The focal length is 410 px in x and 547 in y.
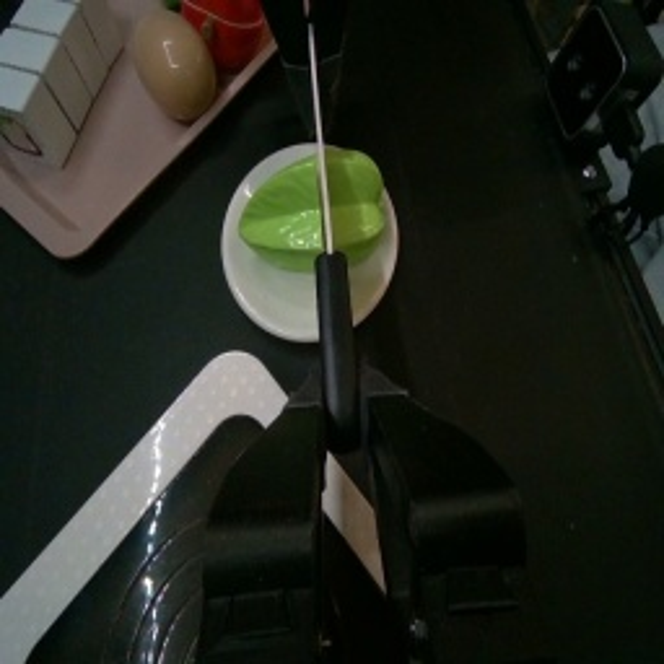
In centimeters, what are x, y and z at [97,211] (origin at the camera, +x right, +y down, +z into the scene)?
(-14.5, -5.7, 24.8)

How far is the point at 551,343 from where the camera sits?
22.0 centimetres

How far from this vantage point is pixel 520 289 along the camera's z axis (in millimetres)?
229

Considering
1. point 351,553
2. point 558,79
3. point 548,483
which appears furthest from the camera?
point 558,79

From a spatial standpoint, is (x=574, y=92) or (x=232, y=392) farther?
(x=574, y=92)

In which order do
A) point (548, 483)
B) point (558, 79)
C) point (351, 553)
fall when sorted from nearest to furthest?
point (351, 553) < point (548, 483) < point (558, 79)

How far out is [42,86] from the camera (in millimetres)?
236

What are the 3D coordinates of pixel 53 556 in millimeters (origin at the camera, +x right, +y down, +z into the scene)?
(-106, 63, 153)

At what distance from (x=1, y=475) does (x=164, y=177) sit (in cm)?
15.0

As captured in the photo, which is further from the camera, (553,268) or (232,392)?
(553,268)

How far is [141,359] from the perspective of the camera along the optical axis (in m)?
0.220

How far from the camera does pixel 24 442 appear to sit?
207mm

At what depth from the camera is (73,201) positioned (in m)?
0.250

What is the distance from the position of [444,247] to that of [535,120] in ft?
0.320

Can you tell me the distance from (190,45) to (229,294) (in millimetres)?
117

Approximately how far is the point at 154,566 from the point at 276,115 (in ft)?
0.696

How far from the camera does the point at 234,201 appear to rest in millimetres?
237

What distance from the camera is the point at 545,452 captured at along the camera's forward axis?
203mm

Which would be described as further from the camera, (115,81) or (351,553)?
(115,81)

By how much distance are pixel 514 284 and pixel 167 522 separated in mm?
198

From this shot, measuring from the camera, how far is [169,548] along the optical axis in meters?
0.155

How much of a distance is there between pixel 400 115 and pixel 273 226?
0.125 meters

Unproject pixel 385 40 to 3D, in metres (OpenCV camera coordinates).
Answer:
(0.037, -0.156, 0.285)
